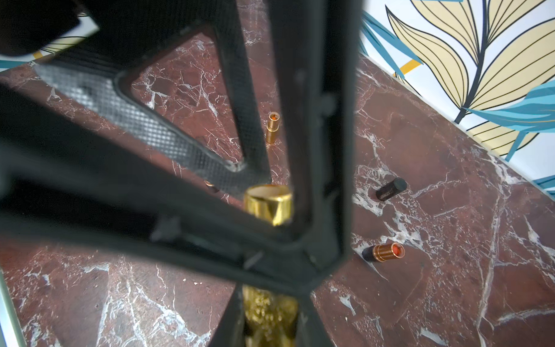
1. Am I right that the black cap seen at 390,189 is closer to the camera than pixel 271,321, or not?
no
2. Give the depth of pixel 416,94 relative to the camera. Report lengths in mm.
approx. 483 mm
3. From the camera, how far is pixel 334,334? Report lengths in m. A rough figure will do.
approx. 0.26 m
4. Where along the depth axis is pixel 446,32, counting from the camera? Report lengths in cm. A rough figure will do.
approx. 40 cm
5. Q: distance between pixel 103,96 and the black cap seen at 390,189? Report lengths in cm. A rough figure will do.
approx. 34 cm
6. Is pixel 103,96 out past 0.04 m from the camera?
yes
